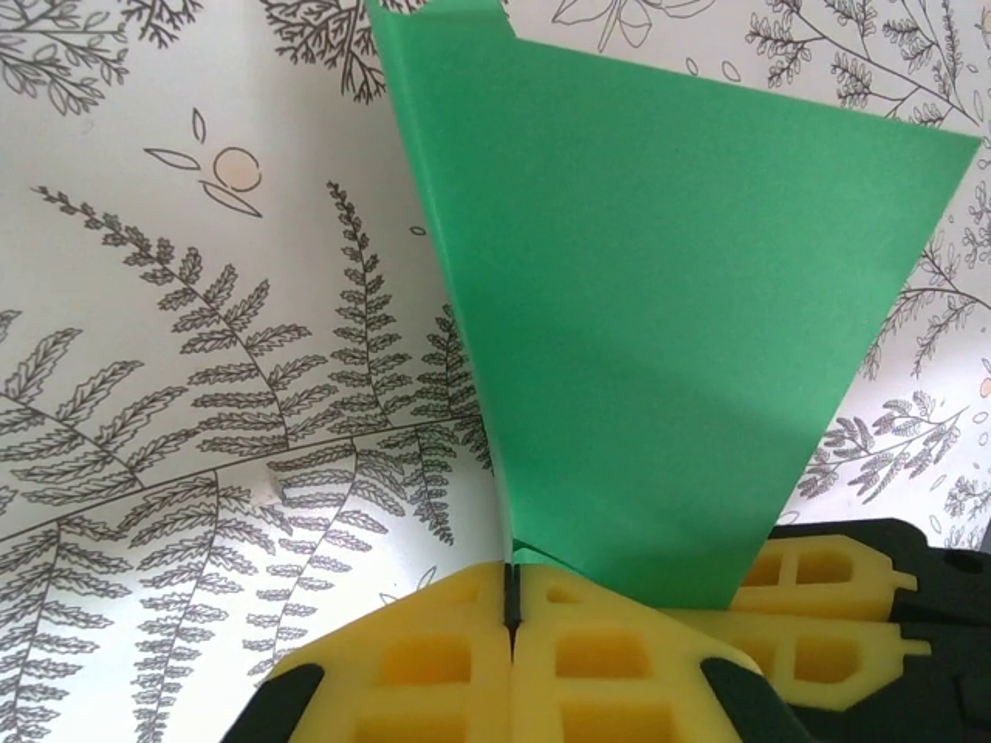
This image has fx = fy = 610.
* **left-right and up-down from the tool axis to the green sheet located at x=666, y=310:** Right by 2 cm, up by 4 cm.
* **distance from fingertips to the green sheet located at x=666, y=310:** 5 cm.
